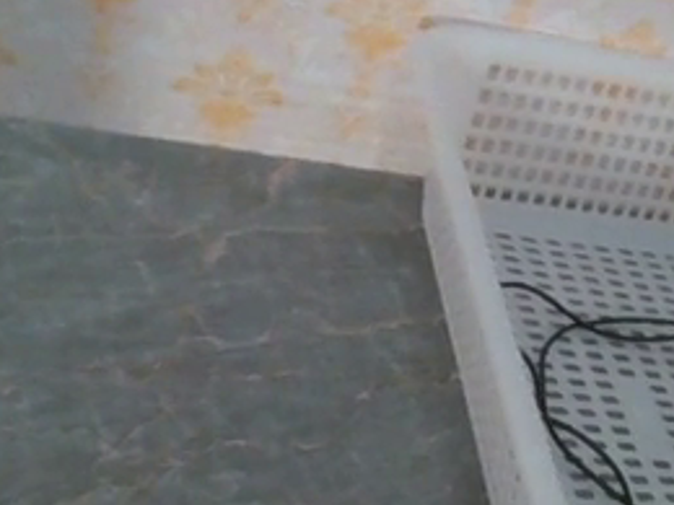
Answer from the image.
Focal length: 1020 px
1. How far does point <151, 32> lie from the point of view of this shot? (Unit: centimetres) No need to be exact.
around 53 cm
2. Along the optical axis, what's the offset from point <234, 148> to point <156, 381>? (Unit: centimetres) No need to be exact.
around -13 cm
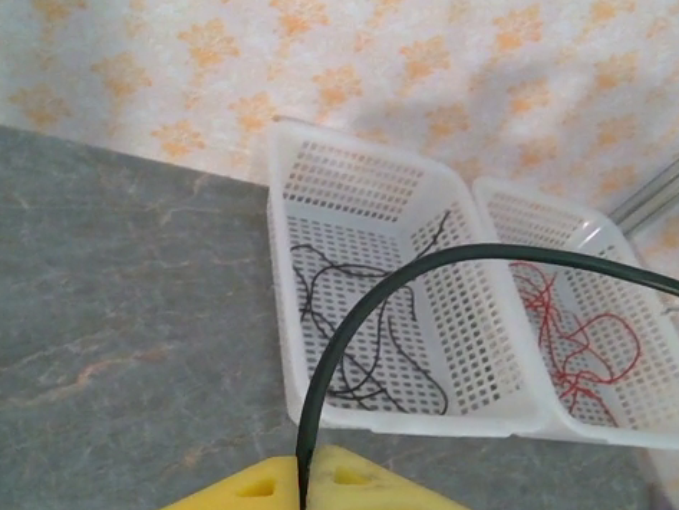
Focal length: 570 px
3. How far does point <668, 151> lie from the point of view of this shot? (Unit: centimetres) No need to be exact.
around 77 cm
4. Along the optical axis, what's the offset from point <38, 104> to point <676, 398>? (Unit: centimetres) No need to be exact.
around 12 cm
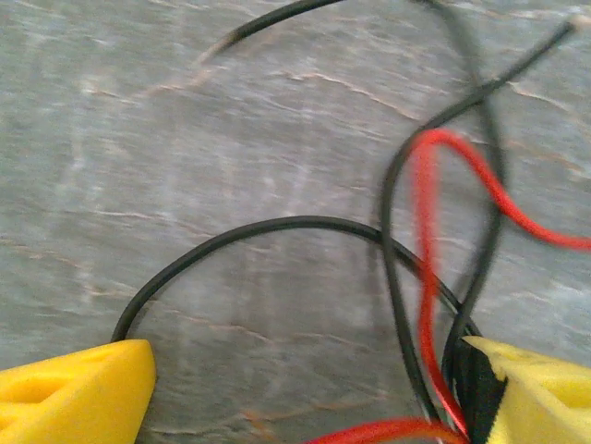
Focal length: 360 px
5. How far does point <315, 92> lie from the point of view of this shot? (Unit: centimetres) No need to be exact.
around 11 cm
